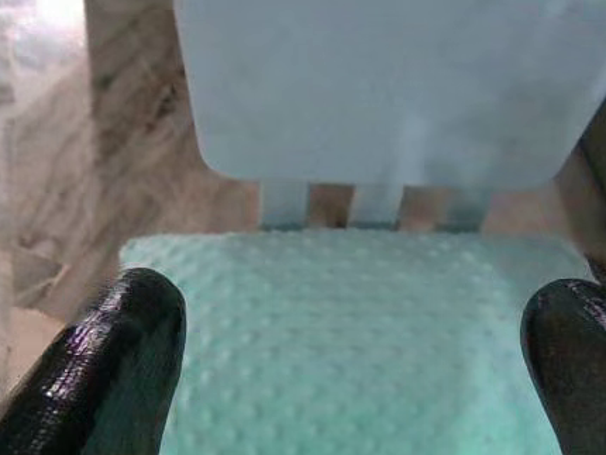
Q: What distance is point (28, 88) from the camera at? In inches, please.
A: 50.1
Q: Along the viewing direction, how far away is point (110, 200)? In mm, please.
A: 1099
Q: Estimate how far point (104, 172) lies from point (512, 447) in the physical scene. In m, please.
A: 0.956
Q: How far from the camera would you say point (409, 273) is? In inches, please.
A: 18.4
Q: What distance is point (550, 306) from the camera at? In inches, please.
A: 3.7
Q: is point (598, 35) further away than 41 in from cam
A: No.
